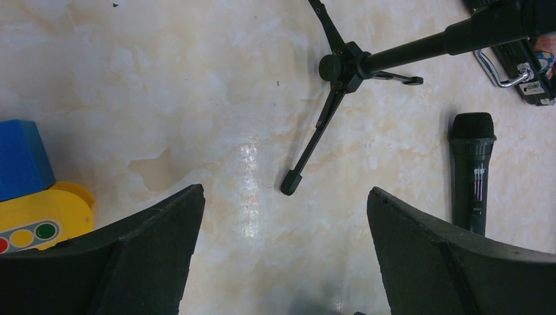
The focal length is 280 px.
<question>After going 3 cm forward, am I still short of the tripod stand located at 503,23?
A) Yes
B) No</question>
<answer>A</answer>
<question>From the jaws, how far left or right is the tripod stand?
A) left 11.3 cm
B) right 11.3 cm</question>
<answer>B</answer>
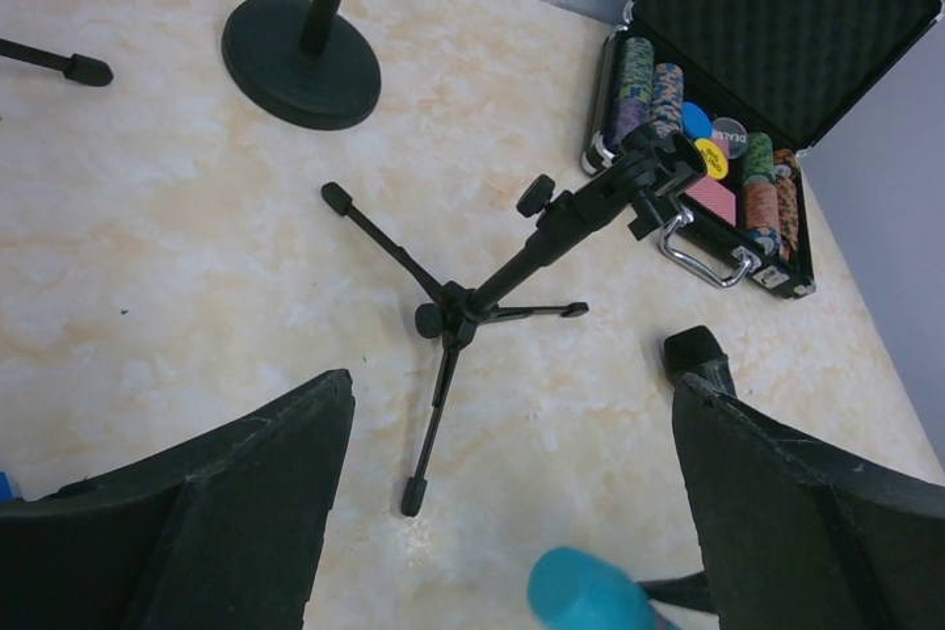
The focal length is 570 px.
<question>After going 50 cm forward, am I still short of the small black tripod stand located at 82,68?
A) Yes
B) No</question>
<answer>B</answer>
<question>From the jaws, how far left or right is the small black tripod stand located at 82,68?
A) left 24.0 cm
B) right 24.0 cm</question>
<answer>A</answer>
